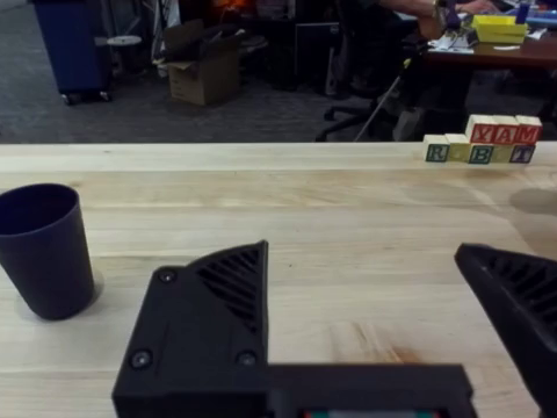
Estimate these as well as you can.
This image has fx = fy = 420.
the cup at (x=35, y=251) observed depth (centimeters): 31.6
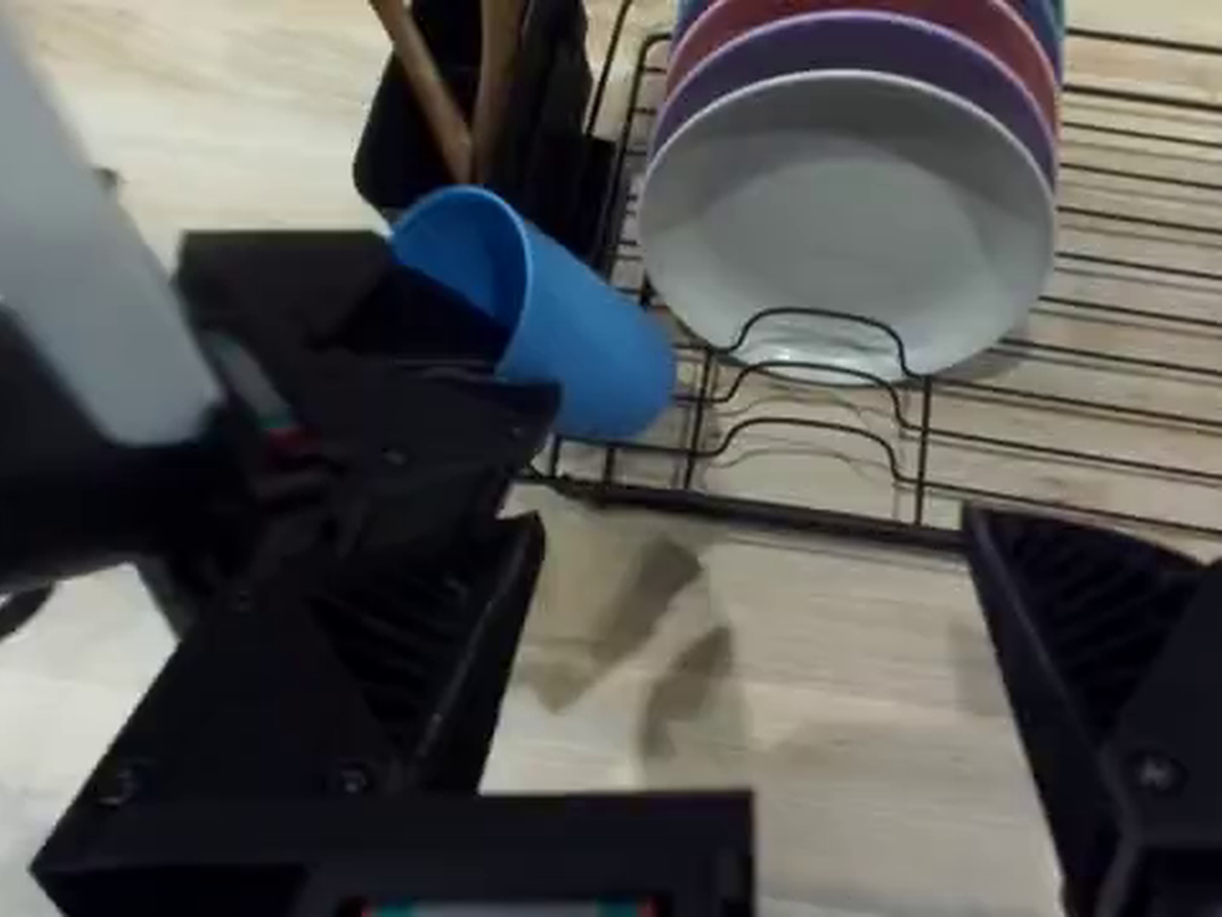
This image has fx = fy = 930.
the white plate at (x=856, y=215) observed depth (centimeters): 39.4
